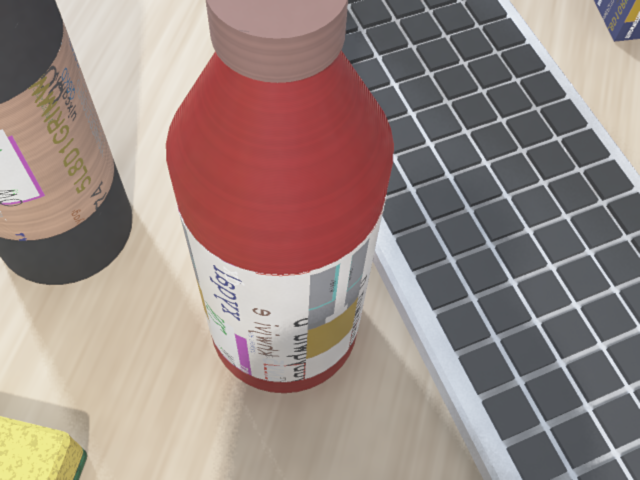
How far off is the bottle at (280, 189) from whoever took this picture? Reply in plain English. The camera is separated from the bottle at (280, 189) by 17.6 centimeters.
Camera distance of the spot at pixel (533, 298)? Reply in plain English. The distance between the lens and the spot at pixel (533, 298) is 30.0 centimeters.
What is the distance between the camera and the spot at pixel (635, 447)? Reply in plain English. From the viewpoint of this photo, the spot at pixel (635, 447) is 27.5 centimeters away.
